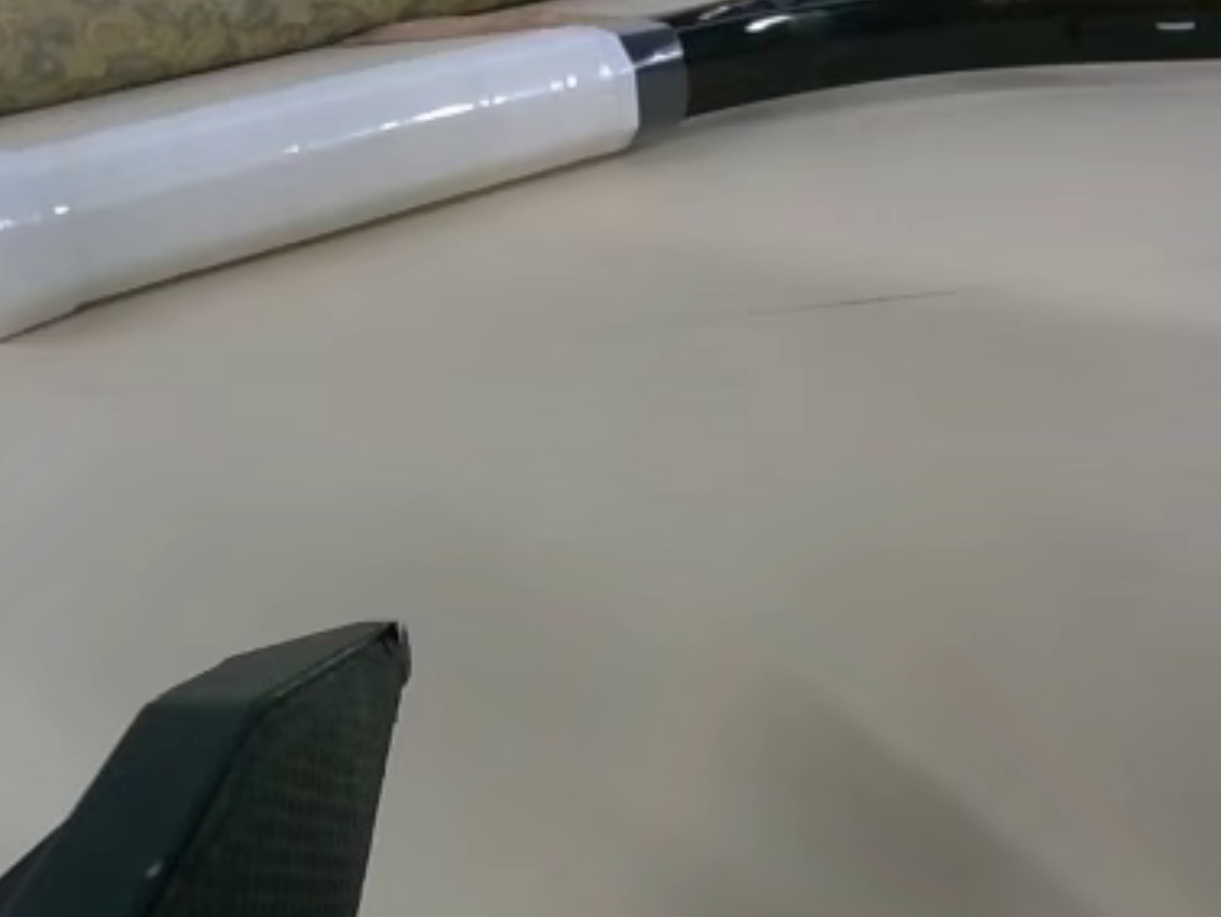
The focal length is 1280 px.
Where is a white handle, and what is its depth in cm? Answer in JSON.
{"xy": [276, 157], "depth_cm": 26.1}
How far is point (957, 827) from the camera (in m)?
0.141
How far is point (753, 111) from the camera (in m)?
0.355
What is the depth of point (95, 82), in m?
0.375
